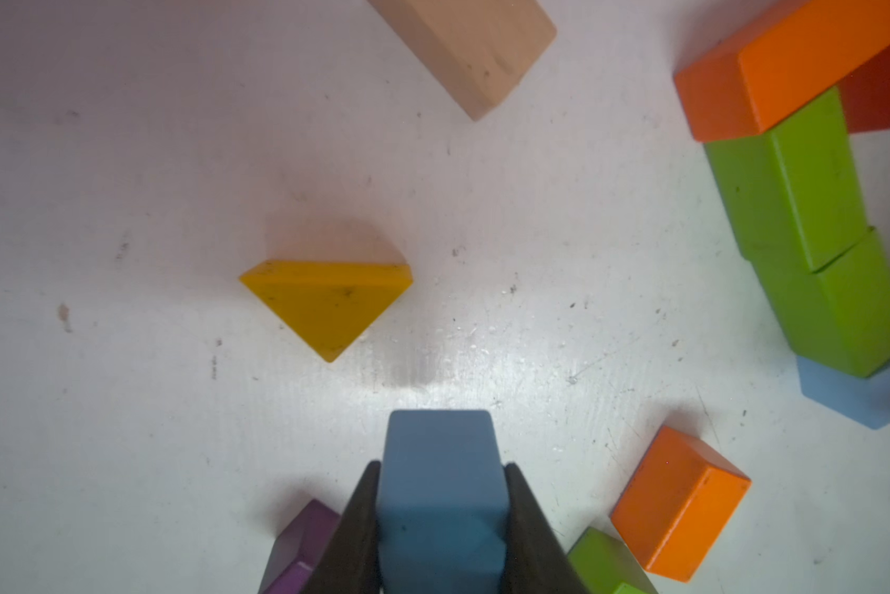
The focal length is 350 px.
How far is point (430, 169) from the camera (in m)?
0.141
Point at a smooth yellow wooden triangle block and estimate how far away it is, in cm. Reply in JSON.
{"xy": [326, 299], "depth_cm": 11.9}
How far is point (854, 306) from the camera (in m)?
0.150
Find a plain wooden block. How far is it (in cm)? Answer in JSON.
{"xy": [470, 21], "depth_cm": 10.6}
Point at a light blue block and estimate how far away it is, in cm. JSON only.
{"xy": [442, 488], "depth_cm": 7.9}
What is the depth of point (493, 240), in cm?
15.0
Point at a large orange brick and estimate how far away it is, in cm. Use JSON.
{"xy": [684, 492], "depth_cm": 16.5}
